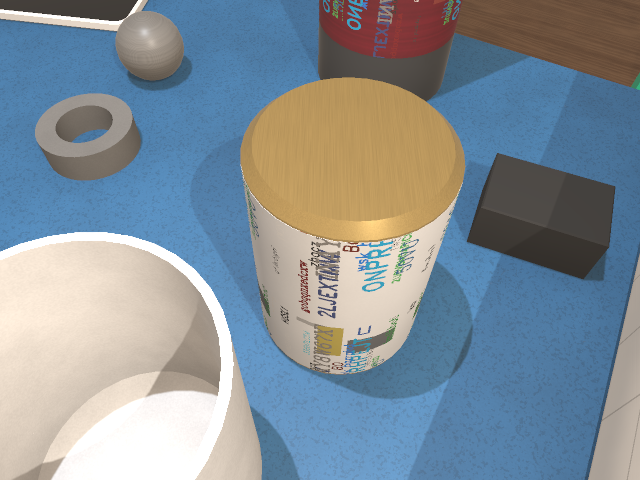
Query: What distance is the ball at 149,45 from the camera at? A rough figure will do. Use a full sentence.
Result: From the viewpoint of this photo, the ball at 149,45 is 327 millimeters away.
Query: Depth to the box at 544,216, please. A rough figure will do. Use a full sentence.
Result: The camera is separated from the box at 544,216 by 257 millimeters.
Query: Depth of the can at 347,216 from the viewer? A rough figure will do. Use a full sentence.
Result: The photo places the can at 347,216 at a depth of 153 millimeters.
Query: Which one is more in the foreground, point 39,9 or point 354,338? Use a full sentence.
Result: Comparing point 39,9 and point 354,338, the smaller distance from the camera belongs to point 354,338.
